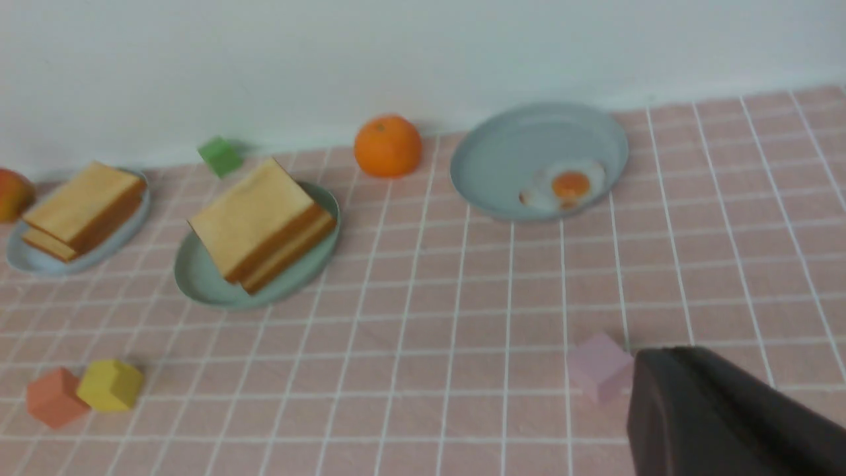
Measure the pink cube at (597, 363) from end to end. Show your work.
True span ≈ 4.2 cm
Edges: (579, 345), (621, 388)
Span in pixels = √((621 − 579)² + (388 − 345)²) = 60 px
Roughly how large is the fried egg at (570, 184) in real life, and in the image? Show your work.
True span ≈ 7.4 cm
Edges: (529, 184), (604, 184)
Span in pixels = 604 − 529 = 75 px
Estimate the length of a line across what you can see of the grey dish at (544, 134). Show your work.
True span ≈ 18.4 cm
Edges: (451, 161), (626, 161)
Span in pixels = 626 − 451 = 175 px
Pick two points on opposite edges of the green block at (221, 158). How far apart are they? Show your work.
True span ≈ 4.5 cm
Edges: (209, 141), (231, 171)
Span in pixels = √((231 − 209)² + (171 − 141)²) = 37 px
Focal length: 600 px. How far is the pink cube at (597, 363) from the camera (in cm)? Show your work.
Depth = focal length × true span / span in pixels = 600 × 4.2 / 60 = 42.0 cm
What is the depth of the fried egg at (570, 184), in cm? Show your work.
Depth = focal length × true span / span in pixels = 600 × 7.4 / 75 = 59.2 cm
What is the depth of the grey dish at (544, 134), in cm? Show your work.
Depth = focal length × true span / span in pixels = 600 × 18.4 / 175 = 63.1 cm
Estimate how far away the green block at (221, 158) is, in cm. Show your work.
Depth = focal length × true span / span in pixels = 600 × 4.5 / 37 = 73.0 cm
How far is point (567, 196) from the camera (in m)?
0.592
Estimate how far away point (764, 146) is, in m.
0.582
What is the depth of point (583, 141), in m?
0.646
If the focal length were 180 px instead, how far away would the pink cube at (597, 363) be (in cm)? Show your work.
Depth = focal length × true span / span in pixels = 180 × 4.2 / 60 = 12.6 cm
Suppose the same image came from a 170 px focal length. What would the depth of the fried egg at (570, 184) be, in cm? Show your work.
Depth = focal length × true span / span in pixels = 170 × 7.4 / 75 = 16.8 cm
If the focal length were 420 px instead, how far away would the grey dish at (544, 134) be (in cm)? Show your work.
Depth = focal length × true span / span in pixels = 420 × 18.4 / 175 = 44.2 cm
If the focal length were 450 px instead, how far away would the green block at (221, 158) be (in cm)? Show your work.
Depth = focal length × true span / span in pixels = 450 × 4.5 / 37 = 54.7 cm
